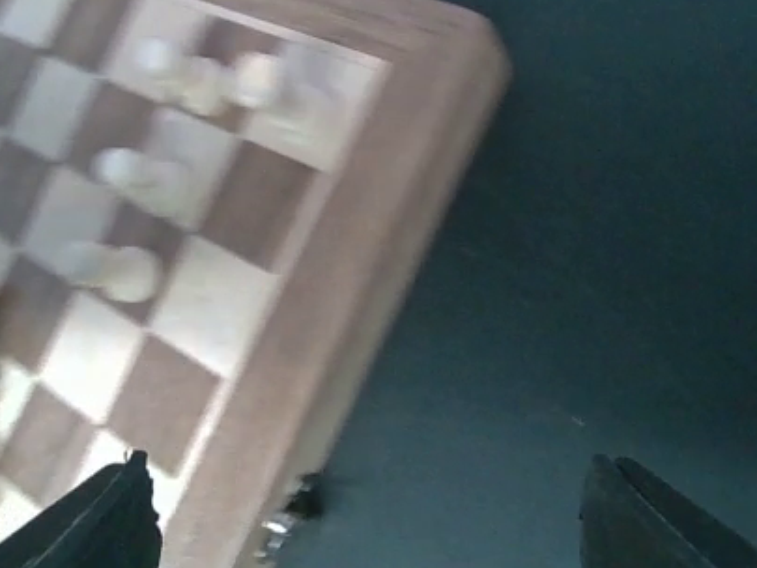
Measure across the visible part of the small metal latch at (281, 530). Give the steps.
Real size: about 2.5 cm
Opposite edges: (257, 560), (319, 485)
Size in the image = sqrt((319 - 257)^2 + (560 - 485)^2) = 97 px
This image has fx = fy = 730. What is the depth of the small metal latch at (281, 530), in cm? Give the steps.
Depth = focal length * real size / size in the image = 730 * 2.5 / 97 = 18.8 cm
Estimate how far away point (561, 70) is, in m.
0.201
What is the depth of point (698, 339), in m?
0.174
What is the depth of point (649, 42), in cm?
19.3
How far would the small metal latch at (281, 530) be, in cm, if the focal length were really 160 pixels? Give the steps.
Depth = focal length * real size / size in the image = 160 * 2.5 / 97 = 4.1 cm
